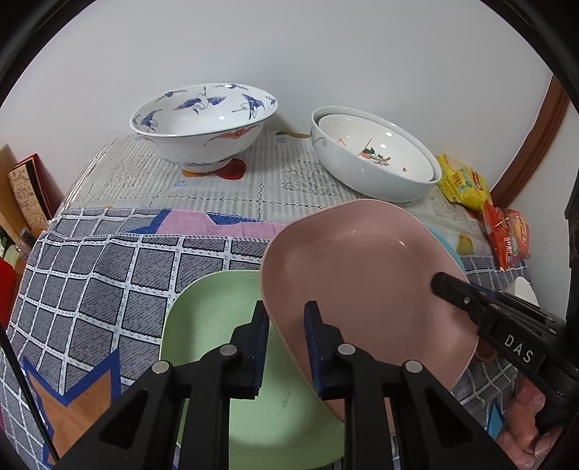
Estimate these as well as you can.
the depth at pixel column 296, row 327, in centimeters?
12.5 cm

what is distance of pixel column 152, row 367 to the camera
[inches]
2.4 in

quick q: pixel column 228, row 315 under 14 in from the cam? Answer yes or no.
yes

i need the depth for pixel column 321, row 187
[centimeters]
26.9 cm

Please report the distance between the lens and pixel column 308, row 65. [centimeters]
25.1 cm

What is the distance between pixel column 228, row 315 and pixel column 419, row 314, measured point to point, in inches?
5.8 in

